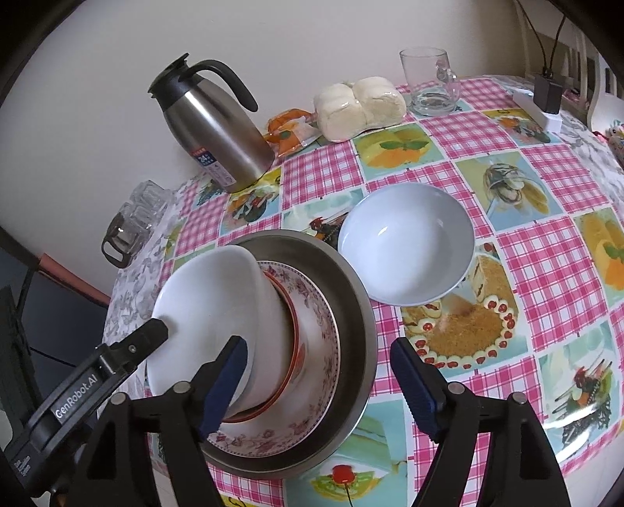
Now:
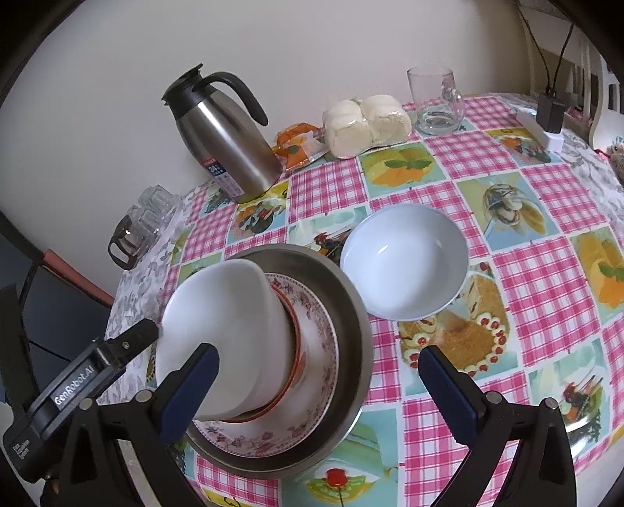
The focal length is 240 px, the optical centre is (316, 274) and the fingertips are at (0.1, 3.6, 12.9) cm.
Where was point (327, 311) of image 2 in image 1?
[326, 298]
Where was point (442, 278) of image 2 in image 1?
[446, 260]
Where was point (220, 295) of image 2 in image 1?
[211, 285]
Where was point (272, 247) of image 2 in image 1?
[265, 234]
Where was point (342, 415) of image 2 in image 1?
[346, 409]
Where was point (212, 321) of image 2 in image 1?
[204, 313]
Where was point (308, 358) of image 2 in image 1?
[307, 350]
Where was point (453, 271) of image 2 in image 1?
[457, 252]
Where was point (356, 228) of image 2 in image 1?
[352, 211]
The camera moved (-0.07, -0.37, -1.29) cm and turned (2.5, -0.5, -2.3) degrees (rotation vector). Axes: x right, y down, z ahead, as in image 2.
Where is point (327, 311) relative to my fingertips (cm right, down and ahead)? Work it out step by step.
In image 1: (326, 298)
Lens distortion: small
Without the rotation = (326, 298) rotated by (-2.5, 0.5, 2.3) degrees = (327, 309)
Disparity in y = 309 − 311 = -2 px, too small to triangulate
Depth by eye ≈ 20.0 cm
Right of the camera = (x − centre x) × depth / focal length = (327 − 316) × 20.0 / 240 = 0.9 cm
Down from the camera = (y − centre y) × depth / focal length = (311 − 274) × 20.0 / 240 = 3.1 cm
From the fingertips = (right, down, depth) − fingertips = (0.9, 3.1, 20.0) − (0.1, 3.6, 12.9) = (0.8, -0.5, 7.1) cm
Is that point where the fingertips would close? no
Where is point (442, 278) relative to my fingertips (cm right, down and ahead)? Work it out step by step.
In image 1: (446, 260)
Lens distortion: too large to triangulate
Depth by eye ≈ 20.1 cm
Right of the camera ≈ 11.7 cm
Down from the camera ≈ 0.3 cm
From the fingertips = (right, down, depth) − fingertips = (11.7, 0.3, 20.1) − (0.1, 3.6, 12.9) = (11.6, -3.3, 7.2) cm
Is that point where the fingertips would close? no
